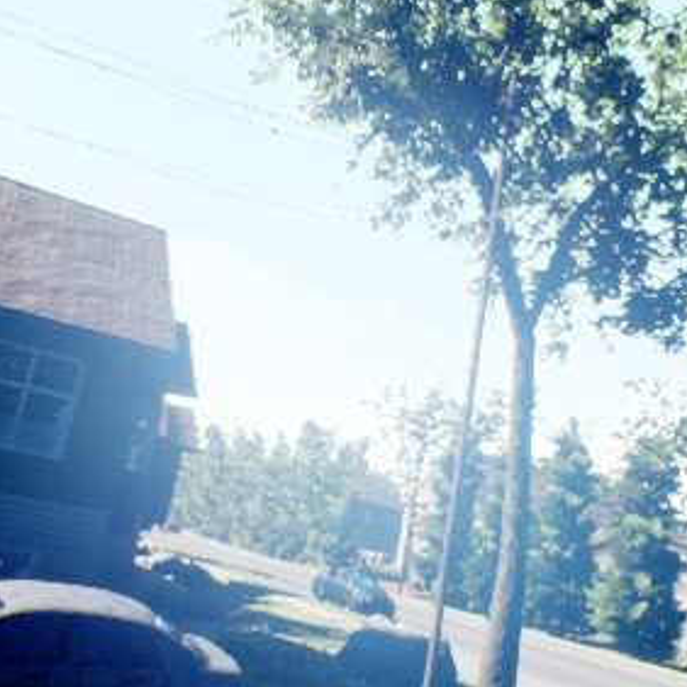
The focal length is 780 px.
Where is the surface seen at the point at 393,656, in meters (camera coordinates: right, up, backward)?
(1.14, -7.14, -17.78)

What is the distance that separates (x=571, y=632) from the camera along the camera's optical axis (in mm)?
44919

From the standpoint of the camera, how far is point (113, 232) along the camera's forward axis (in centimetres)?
2074

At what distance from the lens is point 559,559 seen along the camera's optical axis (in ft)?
139

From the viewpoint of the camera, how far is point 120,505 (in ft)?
61.8

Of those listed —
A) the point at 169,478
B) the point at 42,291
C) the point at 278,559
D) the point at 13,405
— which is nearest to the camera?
the point at 42,291

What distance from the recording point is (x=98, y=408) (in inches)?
631

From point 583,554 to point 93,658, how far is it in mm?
39022

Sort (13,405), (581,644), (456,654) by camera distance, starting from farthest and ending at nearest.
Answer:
(581,644) → (13,405) → (456,654)

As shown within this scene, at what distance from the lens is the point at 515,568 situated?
17.2 meters

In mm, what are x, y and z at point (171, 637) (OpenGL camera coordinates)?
(-1923, -3300, -8766)

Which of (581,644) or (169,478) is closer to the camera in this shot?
(169,478)

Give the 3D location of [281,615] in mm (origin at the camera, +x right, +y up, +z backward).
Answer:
(-2127, -9362, -26854)

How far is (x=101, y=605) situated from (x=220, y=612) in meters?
19.7

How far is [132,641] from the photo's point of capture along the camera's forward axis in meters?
8.49

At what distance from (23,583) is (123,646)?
1.47 metres

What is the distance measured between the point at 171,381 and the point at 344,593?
17041 millimetres

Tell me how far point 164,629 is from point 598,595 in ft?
108

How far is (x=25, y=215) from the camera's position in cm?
1931

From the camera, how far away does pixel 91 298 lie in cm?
1706

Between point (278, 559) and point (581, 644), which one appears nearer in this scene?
point (581, 644)

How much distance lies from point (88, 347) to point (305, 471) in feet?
196

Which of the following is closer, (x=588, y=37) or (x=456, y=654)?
(x=588, y=37)
